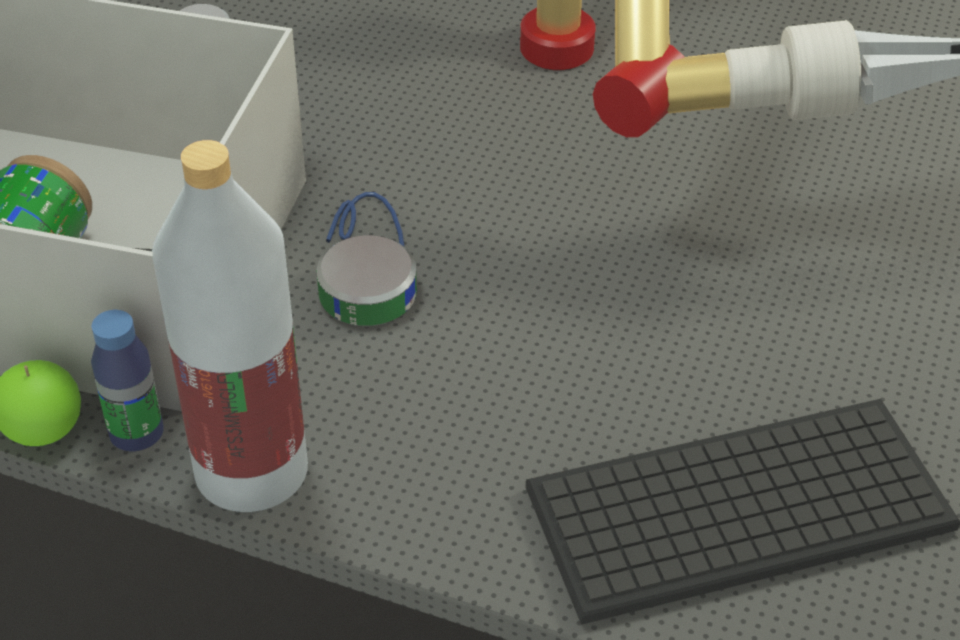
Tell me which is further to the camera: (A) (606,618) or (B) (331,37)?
(B) (331,37)

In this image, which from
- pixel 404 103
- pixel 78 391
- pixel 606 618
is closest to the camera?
pixel 606 618

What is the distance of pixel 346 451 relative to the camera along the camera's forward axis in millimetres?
1211

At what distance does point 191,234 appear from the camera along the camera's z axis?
994 mm

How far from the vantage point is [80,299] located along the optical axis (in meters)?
1.173

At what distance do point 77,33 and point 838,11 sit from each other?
799 mm

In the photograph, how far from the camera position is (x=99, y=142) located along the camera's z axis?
1.470m

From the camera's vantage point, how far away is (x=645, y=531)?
1137 millimetres

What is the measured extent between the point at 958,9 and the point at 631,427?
718 millimetres

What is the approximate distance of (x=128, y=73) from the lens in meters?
1.400

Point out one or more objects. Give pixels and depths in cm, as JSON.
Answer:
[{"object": "keyboard", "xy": [736, 509], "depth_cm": 115.5}, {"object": "can", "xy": [367, 280], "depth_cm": 129.8}]

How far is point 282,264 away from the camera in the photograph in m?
1.035

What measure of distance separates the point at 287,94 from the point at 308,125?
160 mm

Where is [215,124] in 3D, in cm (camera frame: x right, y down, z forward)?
(-24.4, -18.0, 141.7)

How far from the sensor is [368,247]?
1328mm

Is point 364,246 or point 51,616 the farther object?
point 51,616

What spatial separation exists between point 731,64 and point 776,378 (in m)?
0.261

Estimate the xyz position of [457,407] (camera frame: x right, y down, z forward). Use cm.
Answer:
(-1.8, 7.1, 124.5)
